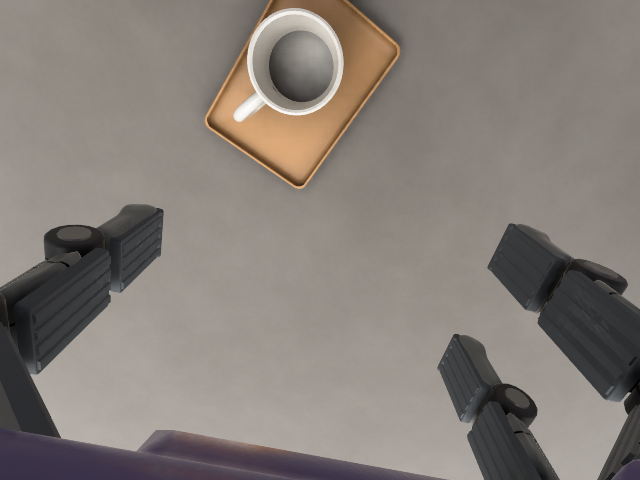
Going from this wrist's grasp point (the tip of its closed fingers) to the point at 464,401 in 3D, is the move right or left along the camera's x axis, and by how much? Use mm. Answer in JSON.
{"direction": "right", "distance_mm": 55}

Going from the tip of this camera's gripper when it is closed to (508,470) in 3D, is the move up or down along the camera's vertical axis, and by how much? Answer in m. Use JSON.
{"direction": "down", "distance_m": 0.059}

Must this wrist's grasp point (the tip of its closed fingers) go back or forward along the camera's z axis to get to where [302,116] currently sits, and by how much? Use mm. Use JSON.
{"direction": "forward", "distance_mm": 245}

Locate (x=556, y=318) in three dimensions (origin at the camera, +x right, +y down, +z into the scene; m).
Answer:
(0.069, 0.023, 0.105)

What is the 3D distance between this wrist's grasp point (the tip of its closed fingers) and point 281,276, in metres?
0.34

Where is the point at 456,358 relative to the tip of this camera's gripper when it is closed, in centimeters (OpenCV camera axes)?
(5.7, 3.9, 0.5)

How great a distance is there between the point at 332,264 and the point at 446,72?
10.04 inches

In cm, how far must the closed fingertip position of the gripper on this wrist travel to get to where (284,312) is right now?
36.9

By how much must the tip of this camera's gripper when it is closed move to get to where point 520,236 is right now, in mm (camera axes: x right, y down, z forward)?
(71, -13, -18)

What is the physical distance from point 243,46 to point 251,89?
41mm

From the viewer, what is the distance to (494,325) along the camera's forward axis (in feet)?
1.66

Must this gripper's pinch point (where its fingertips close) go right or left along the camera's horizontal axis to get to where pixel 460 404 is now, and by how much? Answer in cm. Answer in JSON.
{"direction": "right", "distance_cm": 5.5}

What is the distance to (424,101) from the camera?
38.7 cm

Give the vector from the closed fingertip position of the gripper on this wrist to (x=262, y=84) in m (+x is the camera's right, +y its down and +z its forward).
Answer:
(-0.050, -0.145, 0.161)

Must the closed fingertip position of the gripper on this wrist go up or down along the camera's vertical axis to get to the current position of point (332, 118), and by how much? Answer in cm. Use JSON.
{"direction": "up", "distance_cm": 14.4}

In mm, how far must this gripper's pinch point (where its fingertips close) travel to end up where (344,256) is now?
319

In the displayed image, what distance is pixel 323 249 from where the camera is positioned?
0.46m

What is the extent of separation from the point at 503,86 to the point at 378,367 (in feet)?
1.32

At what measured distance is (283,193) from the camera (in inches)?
16.96

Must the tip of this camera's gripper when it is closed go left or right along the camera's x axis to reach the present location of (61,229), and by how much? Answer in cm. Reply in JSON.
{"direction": "left", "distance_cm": 7.6}
